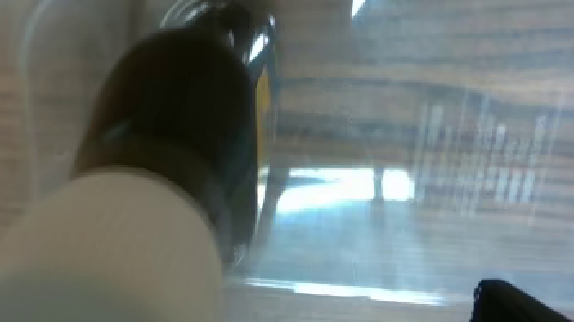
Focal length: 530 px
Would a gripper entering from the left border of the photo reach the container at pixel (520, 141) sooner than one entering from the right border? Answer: No.
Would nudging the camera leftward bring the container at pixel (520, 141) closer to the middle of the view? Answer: No.
